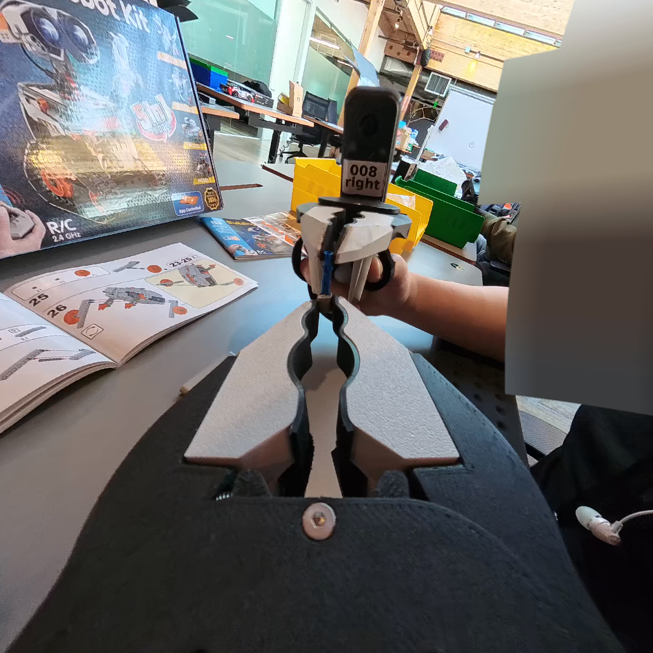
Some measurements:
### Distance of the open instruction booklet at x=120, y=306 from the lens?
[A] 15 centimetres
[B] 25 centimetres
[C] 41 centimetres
B

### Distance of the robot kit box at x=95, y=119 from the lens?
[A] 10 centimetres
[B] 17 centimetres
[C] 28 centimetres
C

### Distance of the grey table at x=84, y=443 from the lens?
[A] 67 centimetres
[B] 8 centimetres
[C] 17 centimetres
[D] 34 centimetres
C

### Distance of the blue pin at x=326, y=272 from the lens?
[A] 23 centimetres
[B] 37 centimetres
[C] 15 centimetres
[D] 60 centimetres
C

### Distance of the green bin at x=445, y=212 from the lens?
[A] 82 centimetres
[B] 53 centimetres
A

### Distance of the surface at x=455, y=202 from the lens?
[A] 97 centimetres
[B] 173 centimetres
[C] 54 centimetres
A

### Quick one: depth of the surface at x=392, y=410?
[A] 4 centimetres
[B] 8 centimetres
B

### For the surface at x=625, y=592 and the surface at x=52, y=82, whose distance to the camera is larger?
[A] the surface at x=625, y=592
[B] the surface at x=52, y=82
B

